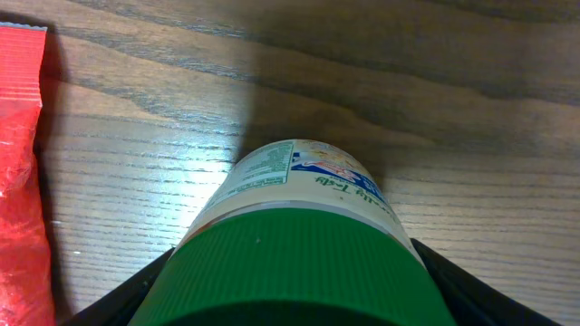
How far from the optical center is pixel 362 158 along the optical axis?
0.386 ft

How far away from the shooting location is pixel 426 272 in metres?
0.071

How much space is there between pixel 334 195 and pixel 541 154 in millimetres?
96

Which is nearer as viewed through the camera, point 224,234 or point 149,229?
point 224,234

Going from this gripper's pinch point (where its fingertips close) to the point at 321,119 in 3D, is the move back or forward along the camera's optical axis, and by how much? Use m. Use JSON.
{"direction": "forward", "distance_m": 0.019}

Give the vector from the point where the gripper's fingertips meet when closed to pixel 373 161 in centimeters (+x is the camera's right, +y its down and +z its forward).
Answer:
(3.5, -3.5, 2.3)

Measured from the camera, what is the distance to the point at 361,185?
0.285ft

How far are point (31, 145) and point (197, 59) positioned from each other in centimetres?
7.0

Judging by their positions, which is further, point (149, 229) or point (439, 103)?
point (149, 229)

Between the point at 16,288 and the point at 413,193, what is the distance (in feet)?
0.558

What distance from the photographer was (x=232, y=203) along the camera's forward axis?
7.4 centimetres

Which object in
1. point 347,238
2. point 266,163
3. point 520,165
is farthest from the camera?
point 520,165

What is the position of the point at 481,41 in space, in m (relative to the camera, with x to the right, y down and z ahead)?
(0.068, -0.042, 0.102)

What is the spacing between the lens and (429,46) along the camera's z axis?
104mm

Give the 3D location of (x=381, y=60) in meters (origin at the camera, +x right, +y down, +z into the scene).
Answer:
(0.034, -0.037, 0.106)

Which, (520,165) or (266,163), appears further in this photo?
(520,165)

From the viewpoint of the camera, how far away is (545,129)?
11.0 cm

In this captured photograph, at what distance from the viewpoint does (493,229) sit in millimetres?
123

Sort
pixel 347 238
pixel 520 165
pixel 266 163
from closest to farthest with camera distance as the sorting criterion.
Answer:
1. pixel 347 238
2. pixel 266 163
3. pixel 520 165

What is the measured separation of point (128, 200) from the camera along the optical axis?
0.130 m

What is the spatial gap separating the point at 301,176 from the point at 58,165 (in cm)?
11.4

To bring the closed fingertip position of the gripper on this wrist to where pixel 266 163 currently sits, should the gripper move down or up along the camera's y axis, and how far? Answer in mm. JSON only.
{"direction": "up", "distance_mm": 34}

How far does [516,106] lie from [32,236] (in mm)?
201

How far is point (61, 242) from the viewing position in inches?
5.47

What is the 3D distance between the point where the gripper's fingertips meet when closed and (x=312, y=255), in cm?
4.4

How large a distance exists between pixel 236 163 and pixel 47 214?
0.094 meters

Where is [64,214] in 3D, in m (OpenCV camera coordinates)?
(-0.102, 0.024, 0.134)
